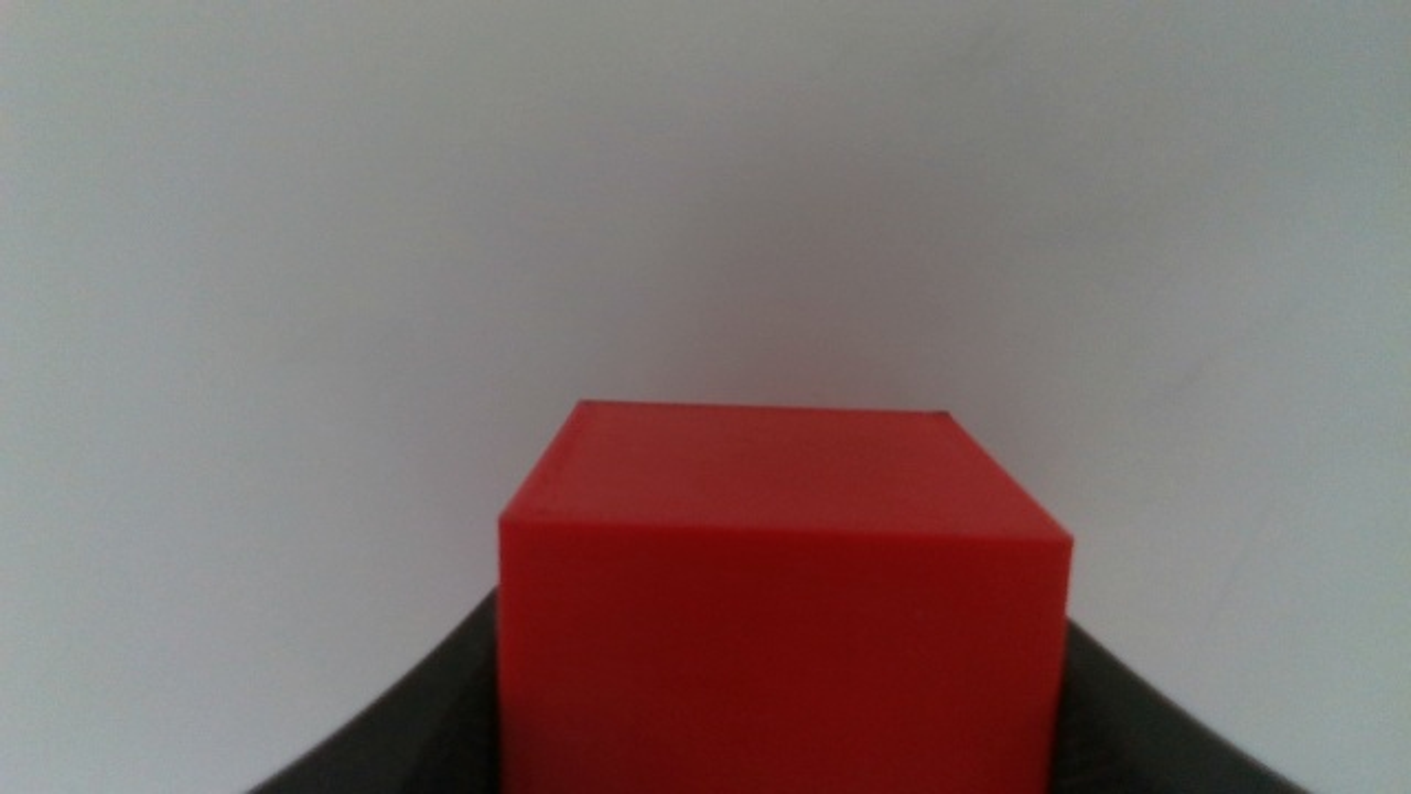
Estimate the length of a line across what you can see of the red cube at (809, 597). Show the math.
True span ≈ 5.2 cm
Edges: (499, 597), (1063, 597)
Span in pixels = 1063 - 499 = 564 px
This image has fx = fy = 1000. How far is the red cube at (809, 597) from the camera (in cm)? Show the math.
Distance = focal length × true span / span in pixels = 1000 × 5.2 / 564 = 9.2 cm
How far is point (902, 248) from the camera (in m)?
0.167
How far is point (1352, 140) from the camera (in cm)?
16.0
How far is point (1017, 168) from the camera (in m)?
0.164
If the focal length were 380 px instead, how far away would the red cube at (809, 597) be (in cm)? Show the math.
Distance = focal length × true span / span in pixels = 380 × 5.2 / 564 = 3.5 cm
